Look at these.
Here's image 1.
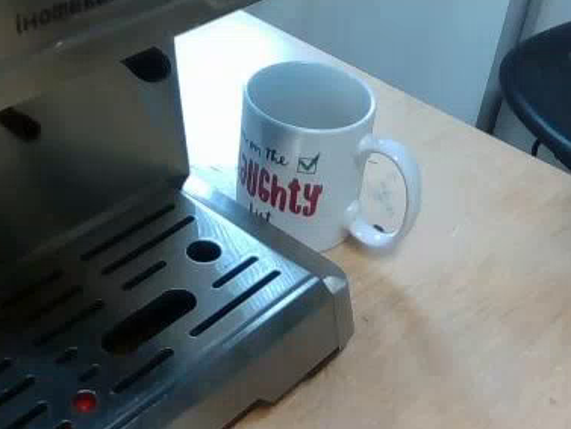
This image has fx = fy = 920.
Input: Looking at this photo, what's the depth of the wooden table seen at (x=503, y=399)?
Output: 503 mm
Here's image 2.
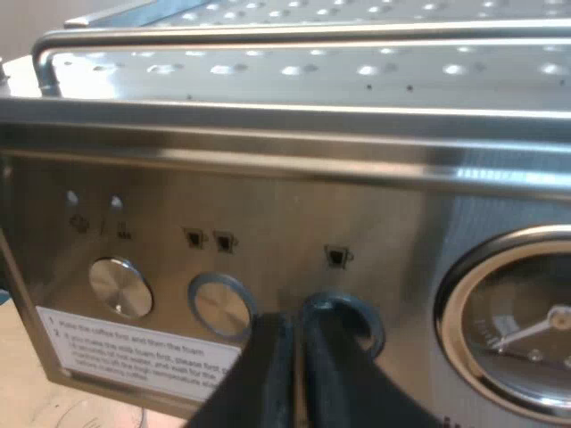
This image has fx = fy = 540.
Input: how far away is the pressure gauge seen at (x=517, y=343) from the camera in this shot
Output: 110 mm
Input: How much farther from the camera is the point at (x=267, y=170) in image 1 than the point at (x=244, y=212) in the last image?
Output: 429 mm
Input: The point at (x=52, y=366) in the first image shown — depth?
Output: 419 mm
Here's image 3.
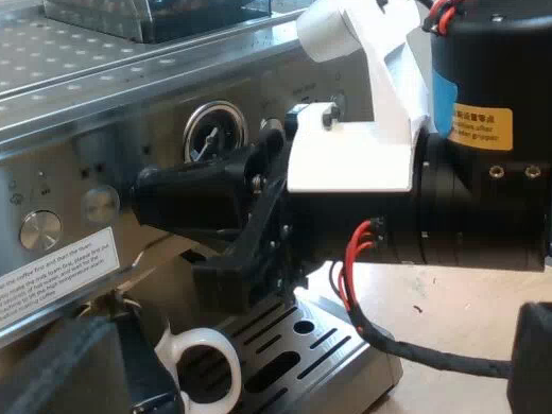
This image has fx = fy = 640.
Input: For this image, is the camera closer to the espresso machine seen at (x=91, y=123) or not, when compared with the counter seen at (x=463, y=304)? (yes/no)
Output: Yes
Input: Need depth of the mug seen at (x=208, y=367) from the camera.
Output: 521 mm
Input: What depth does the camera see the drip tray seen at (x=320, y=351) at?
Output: 528 mm
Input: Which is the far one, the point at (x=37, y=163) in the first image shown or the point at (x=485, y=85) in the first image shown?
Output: The point at (x=485, y=85) in the first image shown
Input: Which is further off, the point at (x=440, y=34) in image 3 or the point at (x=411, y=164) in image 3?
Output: The point at (x=411, y=164) in image 3
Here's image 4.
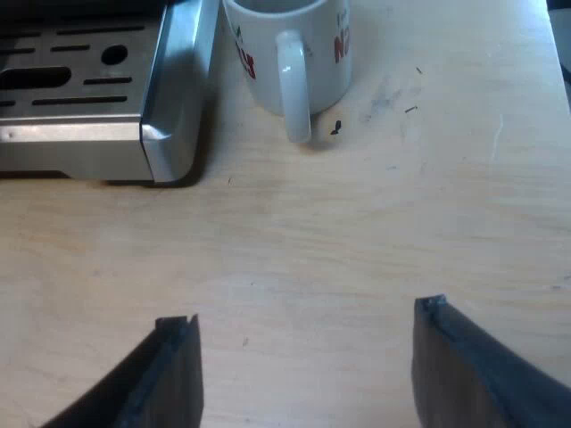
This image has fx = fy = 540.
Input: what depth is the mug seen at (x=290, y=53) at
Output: 331 mm
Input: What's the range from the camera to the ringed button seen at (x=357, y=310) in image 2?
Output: 123 mm
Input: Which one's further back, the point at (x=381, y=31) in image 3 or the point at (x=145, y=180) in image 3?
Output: The point at (x=145, y=180) in image 3
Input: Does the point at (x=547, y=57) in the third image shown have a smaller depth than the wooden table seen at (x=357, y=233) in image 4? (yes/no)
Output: Yes
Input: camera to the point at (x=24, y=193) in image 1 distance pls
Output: 450 mm
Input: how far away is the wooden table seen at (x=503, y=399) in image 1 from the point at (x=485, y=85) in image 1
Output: 936 mm
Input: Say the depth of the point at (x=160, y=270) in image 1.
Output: 475 mm
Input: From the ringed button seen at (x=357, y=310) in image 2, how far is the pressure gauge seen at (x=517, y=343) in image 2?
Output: 33 mm
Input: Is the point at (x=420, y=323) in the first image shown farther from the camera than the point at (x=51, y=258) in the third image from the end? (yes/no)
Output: Yes
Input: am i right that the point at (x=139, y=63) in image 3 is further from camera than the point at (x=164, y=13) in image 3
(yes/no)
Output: No
